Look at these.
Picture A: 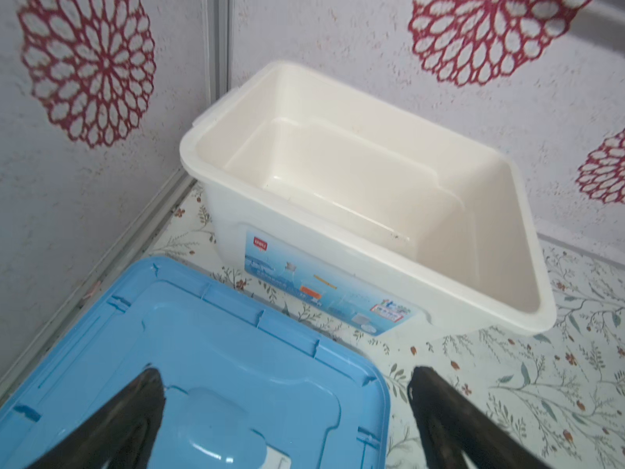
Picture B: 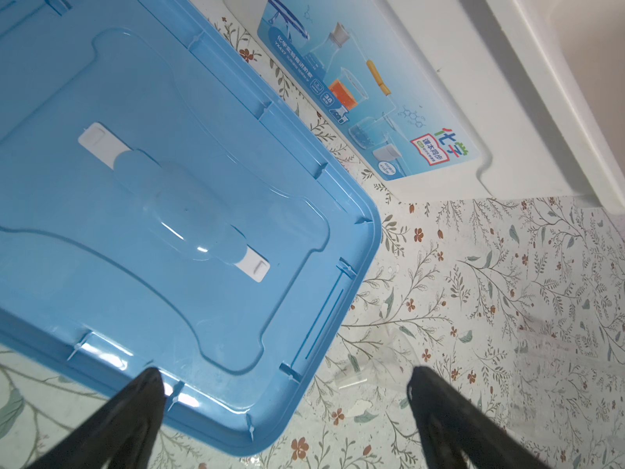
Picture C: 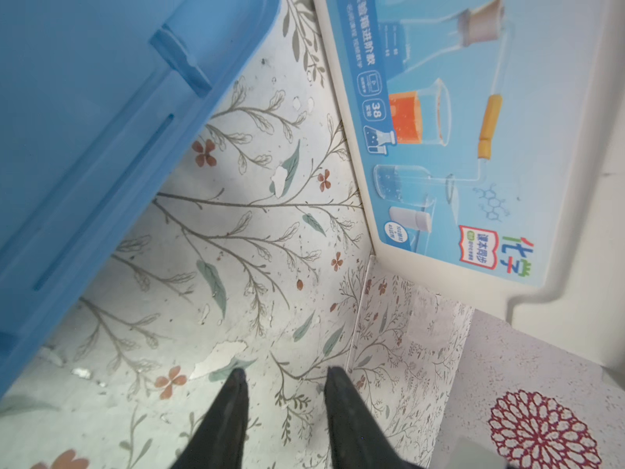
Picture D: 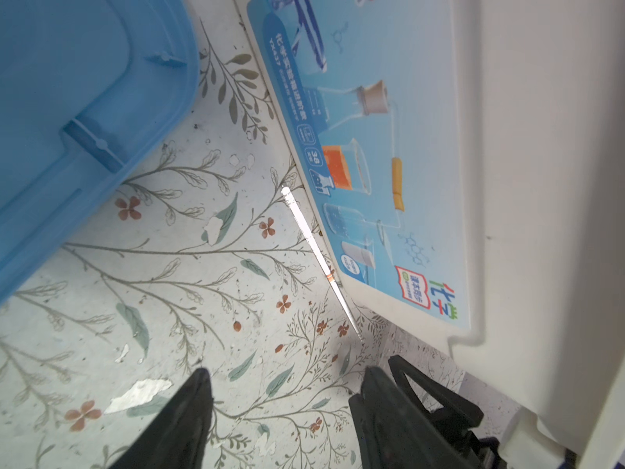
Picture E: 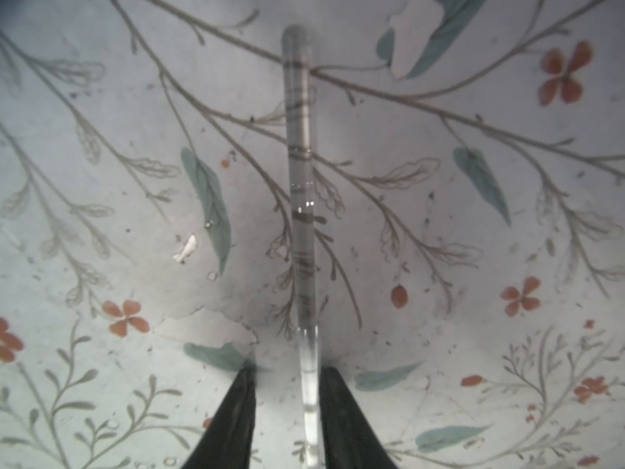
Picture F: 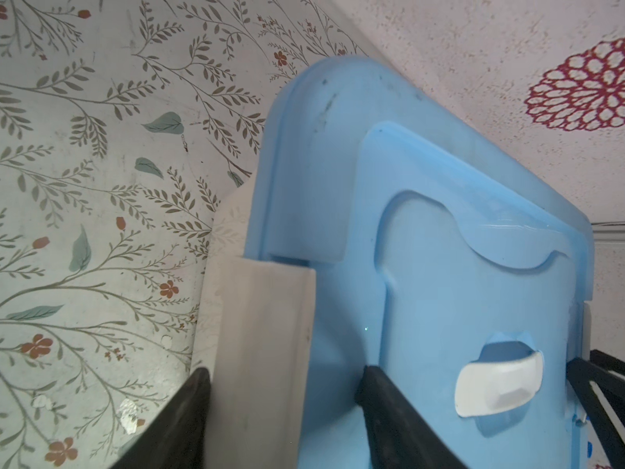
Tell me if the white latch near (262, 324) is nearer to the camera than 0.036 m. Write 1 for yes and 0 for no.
0
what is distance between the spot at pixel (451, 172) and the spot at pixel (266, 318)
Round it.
The distance from the spot at pixel (451, 172) to the spot at pixel (266, 318) is 0.11 m.
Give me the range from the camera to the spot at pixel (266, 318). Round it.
In camera coordinates, the spot at pixel (266, 318) has a depth of 0.07 m.
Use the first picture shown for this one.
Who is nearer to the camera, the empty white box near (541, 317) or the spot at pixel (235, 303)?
Comparing the empty white box near (541, 317) and the spot at pixel (235, 303), the smaller distance from the camera belongs to the empty white box near (541, 317).
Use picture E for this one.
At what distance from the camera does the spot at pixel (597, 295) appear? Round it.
In camera coordinates, the spot at pixel (597, 295) has a depth of 0.10 m.
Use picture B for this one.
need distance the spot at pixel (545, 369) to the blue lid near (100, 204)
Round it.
A string stretched from the spot at pixel (545, 369) to the blue lid near (100, 204) would measure 0.64 m.
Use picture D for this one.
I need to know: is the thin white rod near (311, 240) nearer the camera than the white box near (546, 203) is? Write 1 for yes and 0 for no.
0
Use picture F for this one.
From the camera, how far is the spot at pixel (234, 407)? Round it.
The spot at pixel (234, 407) sits 0.07 m from the camera.
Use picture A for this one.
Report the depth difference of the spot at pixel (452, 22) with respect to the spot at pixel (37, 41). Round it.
The spot at pixel (452, 22) is more remote from the camera than the spot at pixel (37, 41) by 0.20 m.
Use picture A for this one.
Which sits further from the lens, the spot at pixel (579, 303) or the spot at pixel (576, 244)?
Comparing how far the spot at pixel (576, 244) and the spot at pixel (579, 303) are from the camera, the farther is the spot at pixel (576, 244).
